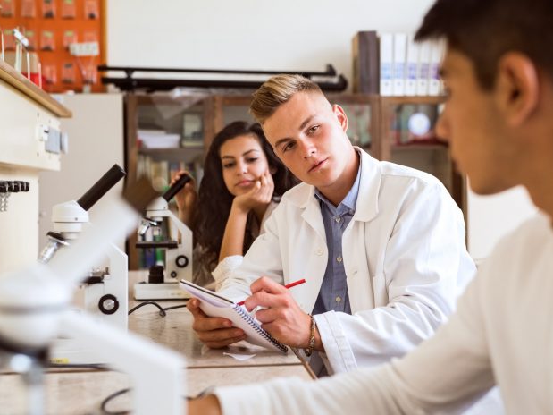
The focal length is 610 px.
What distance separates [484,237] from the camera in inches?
156

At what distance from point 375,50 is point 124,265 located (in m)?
3.08

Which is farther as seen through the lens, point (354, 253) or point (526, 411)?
point (354, 253)

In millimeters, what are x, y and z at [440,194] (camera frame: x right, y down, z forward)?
(416, -33, 1536)

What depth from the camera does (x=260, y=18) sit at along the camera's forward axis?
4.24 meters

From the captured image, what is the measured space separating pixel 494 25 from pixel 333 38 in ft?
12.5

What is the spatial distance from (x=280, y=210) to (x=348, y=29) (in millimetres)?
2825

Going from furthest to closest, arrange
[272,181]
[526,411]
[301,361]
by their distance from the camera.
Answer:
[272,181] > [301,361] > [526,411]

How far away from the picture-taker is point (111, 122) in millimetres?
3744

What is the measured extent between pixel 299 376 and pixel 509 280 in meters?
0.45

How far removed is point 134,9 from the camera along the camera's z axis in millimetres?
4138

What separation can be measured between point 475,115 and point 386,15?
3.93 m

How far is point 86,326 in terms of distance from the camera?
0.51 metres

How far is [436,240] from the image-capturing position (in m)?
1.46

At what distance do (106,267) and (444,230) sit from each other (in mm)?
802

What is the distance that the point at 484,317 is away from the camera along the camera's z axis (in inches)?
30.9

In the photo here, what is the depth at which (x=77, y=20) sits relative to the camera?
162 inches

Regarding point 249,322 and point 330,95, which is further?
point 330,95

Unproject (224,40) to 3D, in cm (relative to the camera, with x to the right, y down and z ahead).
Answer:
(-36, -115, 422)

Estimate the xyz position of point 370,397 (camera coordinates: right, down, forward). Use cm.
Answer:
(13, 26, 84)

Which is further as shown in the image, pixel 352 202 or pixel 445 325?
pixel 352 202

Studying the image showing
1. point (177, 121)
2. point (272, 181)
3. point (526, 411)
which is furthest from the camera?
point (177, 121)

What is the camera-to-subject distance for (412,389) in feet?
2.73
